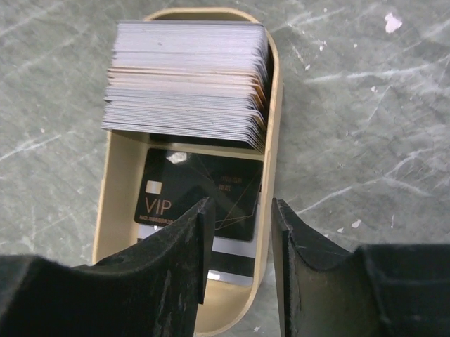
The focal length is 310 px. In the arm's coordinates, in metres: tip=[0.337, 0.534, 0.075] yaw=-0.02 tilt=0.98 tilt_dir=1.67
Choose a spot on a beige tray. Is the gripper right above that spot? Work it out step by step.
Beige tray: at (229, 298)
Where the gripper would land: (261, 203)
Gap right in the picture: about -0.022 m
Gap up in the picture: about -0.062 m
Picture right, in the arm's axes = (cos(yaw), sin(yaw)) = (cos(-0.02), sin(-0.02)) = (1.000, -0.020)
Picture up, in the arm's axes = (-sin(yaw), cos(yaw)) = (0.020, 1.000)
Move = gap right * picture right + gap up * picture up = -0.022 * (1.000, -0.020) + (-0.062) * (0.020, 1.000) = (-0.023, -0.062) m
New position = tip + move = (0.337, 0.534) + (-0.023, -0.062) = (0.314, 0.472) m
Length of the move = sqrt((-0.023)^2 + (-0.062)^2) = 0.066 m
Lined up (within 0.02 m)? 0.066 >= 0.02, so no
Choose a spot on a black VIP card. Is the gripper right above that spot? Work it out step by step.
Black VIP card: at (185, 177)
Where the gripper would land: (261, 203)
Gap right in the picture: about -0.053 m
Gap up in the picture: about 0.018 m
Picture right, in the arm's axes = (cos(yaw), sin(yaw)) = (cos(-0.02), sin(-0.02)) = (1.000, -0.020)
Picture up, in the arm's axes = (-sin(yaw), cos(yaw)) = (0.020, 1.000)
Move = gap right * picture right + gap up * picture up = -0.053 * (1.000, -0.020) + 0.018 * (0.020, 1.000) = (-0.053, 0.019) m
New position = tip + move = (0.337, 0.534) + (-0.053, 0.019) = (0.284, 0.553) m
Length of the move = sqrt((-0.053)^2 + 0.019^2) = 0.056 m
Lined up (within 0.02 m)? 0.056 >= 0.02, so no
